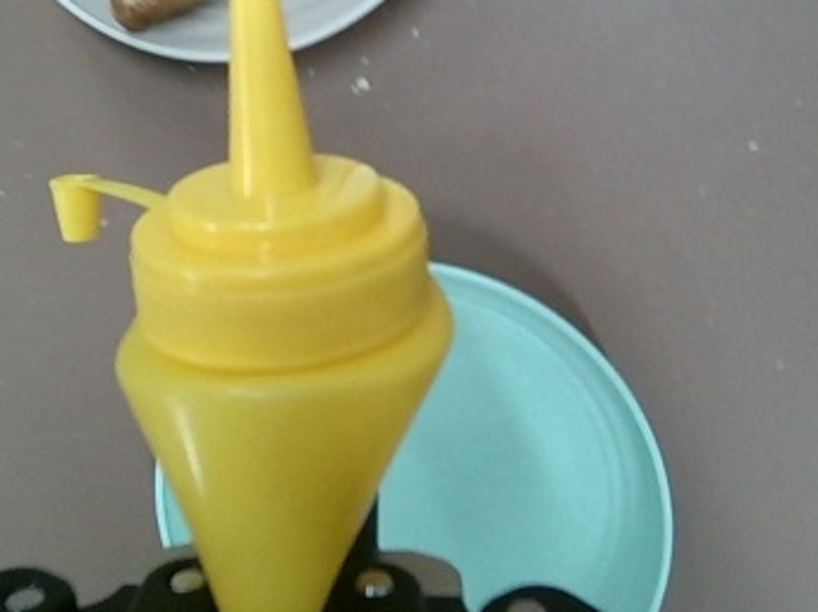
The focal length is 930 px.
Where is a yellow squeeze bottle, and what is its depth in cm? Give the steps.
Location: (288, 340)
Edge pixels: (131, 404), (440, 295)
Size in pixels = √((440 - 131)² + (404 - 295)²) = 328 px
Real size ≈ 3.9 cm
Distance from the camera = focal length × real size / size in pixels = 930 × 3.9 / 328 = 11.1 cm
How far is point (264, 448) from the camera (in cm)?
10.3
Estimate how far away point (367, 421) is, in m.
0.106
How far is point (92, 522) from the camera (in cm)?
40.5
